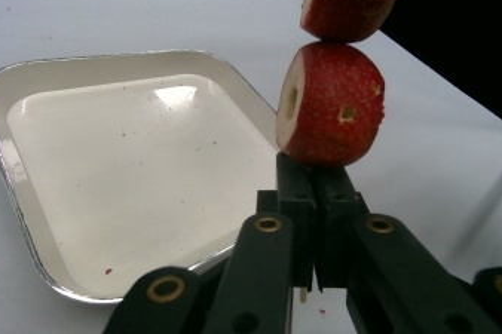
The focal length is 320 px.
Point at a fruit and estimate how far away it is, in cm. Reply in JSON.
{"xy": [330, 116], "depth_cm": 8.0}
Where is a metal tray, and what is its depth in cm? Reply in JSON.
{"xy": [131, 134], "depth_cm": 19.0}
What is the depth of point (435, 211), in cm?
24.0
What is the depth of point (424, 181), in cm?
26.1
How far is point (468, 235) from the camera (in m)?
0.234
